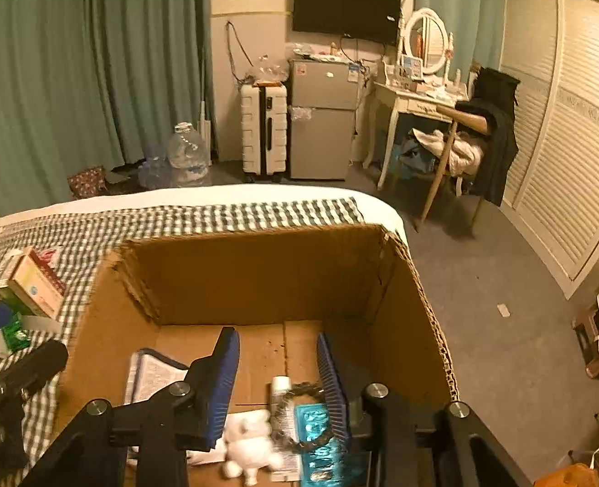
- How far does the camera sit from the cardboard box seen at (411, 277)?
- 21.9 cm
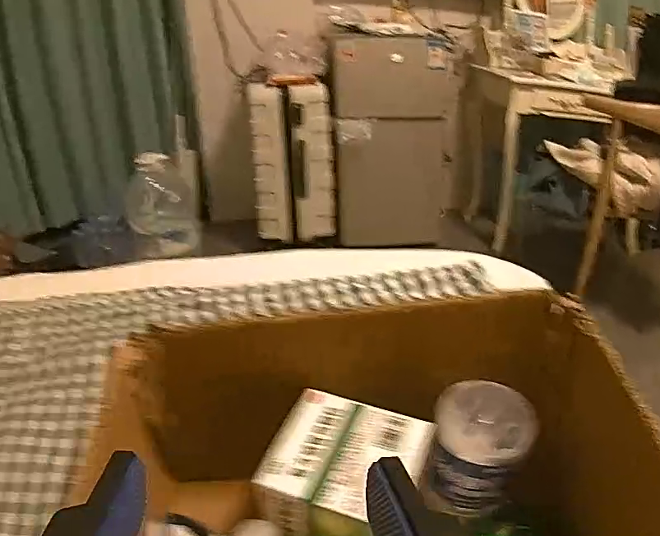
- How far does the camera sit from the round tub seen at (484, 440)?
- 28.1 cm
